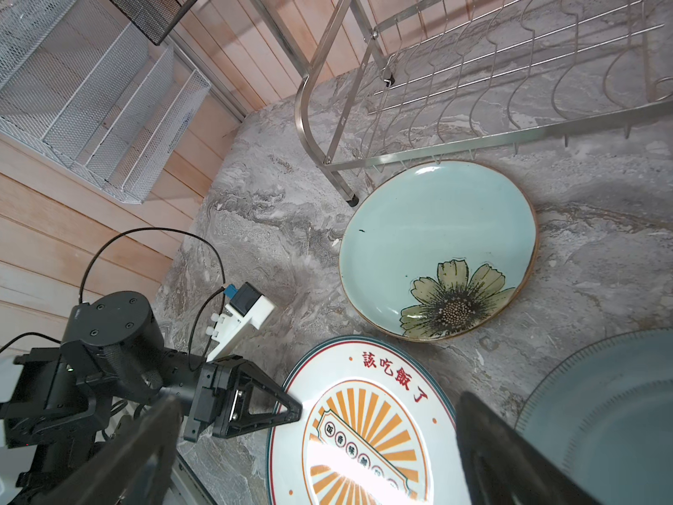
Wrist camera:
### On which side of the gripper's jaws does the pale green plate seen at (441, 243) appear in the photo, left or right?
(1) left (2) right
(2) right

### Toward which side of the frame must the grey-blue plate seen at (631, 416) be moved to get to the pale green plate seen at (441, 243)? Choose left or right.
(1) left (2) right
(1) left

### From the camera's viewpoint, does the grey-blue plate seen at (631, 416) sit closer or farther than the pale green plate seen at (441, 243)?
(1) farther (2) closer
(2) closer

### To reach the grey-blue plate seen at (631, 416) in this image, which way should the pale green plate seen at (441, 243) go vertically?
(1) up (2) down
(2) down

